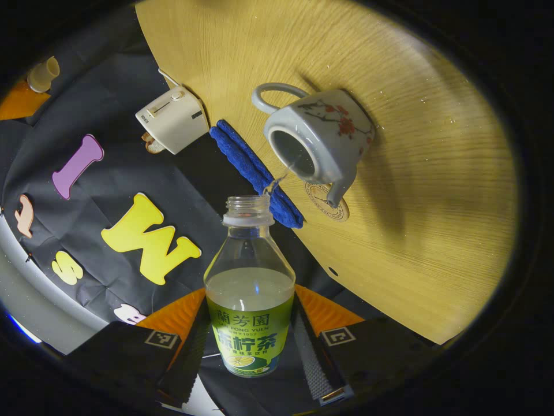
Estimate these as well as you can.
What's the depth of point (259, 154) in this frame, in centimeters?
37.4
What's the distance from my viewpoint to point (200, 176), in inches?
22.6
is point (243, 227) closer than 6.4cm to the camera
no
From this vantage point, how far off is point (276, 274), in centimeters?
9.9
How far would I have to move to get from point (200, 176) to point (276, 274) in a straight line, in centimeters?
56.5
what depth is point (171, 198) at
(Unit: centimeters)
55.4
